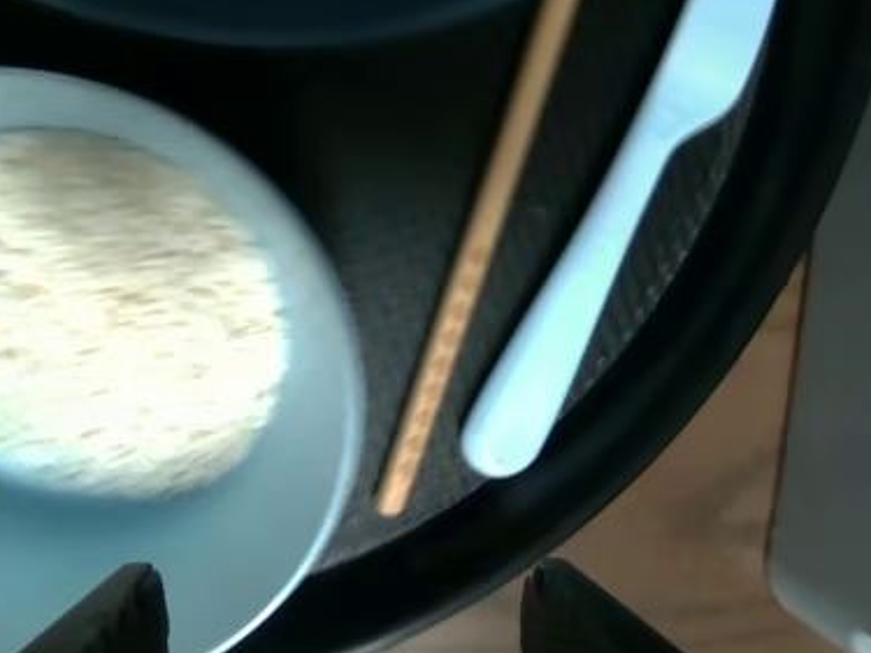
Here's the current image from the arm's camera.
Depth aside, aligning with the tan chopstick needs a move of 39 millimetres to the right and 31 millimetres up.
From the end effector fingertips to the rice it is 102 millimetres.
Moving straight along its axis, the tool tip reaches the level of the tan chopstick after 107 millimetres.
